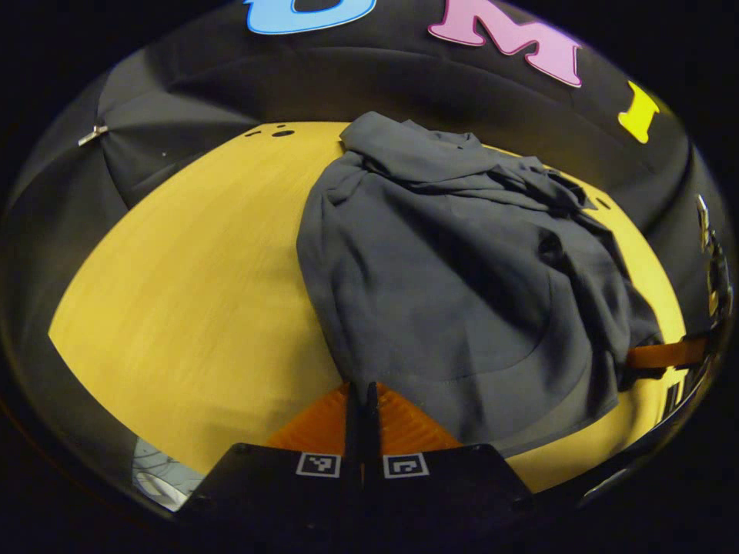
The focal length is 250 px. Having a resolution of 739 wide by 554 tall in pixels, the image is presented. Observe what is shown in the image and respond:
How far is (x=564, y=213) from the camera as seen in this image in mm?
270

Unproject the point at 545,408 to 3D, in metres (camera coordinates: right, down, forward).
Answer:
(0.123, 0.102, 0.114)

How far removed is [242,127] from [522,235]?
0.742 meters

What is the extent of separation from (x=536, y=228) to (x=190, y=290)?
14.03 inches

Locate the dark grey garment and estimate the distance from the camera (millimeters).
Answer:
(457,277), 193 millimeters

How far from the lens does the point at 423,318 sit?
0.557 feet

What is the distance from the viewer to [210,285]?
0.182 meters

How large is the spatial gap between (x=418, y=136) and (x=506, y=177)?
144 millimetres

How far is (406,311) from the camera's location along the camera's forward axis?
0.173 m

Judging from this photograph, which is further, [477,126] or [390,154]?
[477,126]

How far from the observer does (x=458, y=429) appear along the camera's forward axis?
0.376ft

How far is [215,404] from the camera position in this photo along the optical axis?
11.9 centimetres

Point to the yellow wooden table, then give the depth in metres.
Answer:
[181,292], 0.174 metres

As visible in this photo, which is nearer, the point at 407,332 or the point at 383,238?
the point at 407,332

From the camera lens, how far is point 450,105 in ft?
1.342

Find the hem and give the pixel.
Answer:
(603, 388)

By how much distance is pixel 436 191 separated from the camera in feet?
0.910

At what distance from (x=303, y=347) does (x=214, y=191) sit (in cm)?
29.3

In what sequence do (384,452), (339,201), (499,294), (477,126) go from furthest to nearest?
(477,126), (339,201), (499,294), (384,452)

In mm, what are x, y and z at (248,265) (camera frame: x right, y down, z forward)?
(-107, -13, 199)
